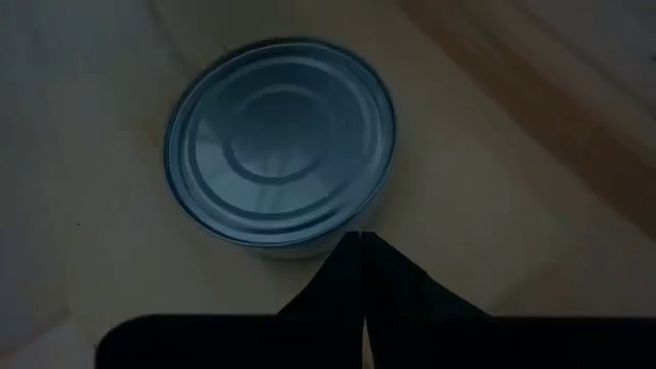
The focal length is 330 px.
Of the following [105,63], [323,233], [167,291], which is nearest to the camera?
[323,233]

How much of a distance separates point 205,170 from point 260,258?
4.2 cm

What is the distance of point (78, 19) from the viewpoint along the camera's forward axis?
8.02 inches

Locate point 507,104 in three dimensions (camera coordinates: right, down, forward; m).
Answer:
(0.080, -0.037, 0.150)

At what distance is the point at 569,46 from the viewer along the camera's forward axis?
15.8 centimetres

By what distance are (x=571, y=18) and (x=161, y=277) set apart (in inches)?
8.93

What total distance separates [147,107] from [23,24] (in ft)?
0.393

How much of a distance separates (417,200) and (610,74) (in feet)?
0.356

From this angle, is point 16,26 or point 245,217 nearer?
point 245,217

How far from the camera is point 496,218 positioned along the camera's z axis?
0.132 metres

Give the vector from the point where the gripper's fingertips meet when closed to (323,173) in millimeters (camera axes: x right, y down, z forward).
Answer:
(-13, -23, 3)

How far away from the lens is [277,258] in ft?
0.436

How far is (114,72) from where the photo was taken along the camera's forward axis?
184 mm

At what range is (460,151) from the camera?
0.144 m

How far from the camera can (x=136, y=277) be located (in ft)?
0.453

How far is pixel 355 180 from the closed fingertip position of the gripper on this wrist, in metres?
0.021

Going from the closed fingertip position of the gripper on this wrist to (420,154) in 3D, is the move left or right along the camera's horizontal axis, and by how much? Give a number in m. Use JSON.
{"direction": "right", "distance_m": 0.029}

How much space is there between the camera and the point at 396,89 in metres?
0.160

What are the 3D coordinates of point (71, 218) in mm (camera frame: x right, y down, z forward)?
(-120, 15, 152)

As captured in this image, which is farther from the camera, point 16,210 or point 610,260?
point 16,210

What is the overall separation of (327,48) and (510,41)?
100 mm

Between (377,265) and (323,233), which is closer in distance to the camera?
(377,265)

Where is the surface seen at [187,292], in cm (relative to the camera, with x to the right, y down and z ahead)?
(-5.8, 4.3, 13.4)

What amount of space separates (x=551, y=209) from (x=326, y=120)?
0.095 metres

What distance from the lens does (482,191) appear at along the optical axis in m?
0.136

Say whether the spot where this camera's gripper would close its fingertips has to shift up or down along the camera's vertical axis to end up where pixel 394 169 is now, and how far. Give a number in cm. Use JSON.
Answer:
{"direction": "up", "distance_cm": 2.6}

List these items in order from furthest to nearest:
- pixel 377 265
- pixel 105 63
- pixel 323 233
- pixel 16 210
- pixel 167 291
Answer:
pixel 105 63 → pixel 16 210 → pixel 167 291 → pixel 323 233 → pixel 377 265
